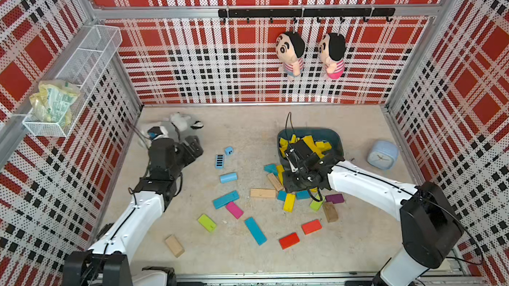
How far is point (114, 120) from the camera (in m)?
1.100
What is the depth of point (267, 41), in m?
1.043
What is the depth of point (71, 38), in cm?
83.1
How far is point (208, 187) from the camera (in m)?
0.980
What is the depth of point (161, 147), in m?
0.645
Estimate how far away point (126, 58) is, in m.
1.078
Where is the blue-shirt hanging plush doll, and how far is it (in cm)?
(290, 46), 92.6 cm
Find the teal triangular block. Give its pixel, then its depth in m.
(271, 168), 0.996 m
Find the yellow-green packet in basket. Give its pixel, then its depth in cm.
(53, 100), 63.7 cm
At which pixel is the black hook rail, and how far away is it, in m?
(223, 13), 0.897 m
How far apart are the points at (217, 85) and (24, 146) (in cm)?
73.2
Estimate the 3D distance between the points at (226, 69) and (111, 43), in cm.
45.0
